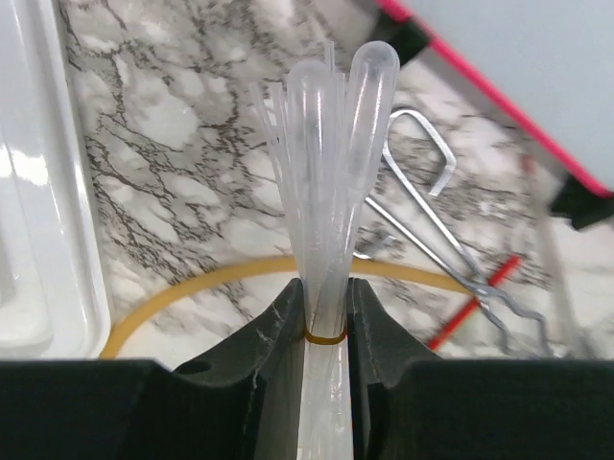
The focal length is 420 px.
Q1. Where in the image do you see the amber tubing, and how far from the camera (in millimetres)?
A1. (209, 283), 212 mm

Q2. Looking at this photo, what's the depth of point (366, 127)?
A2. 133 mm.

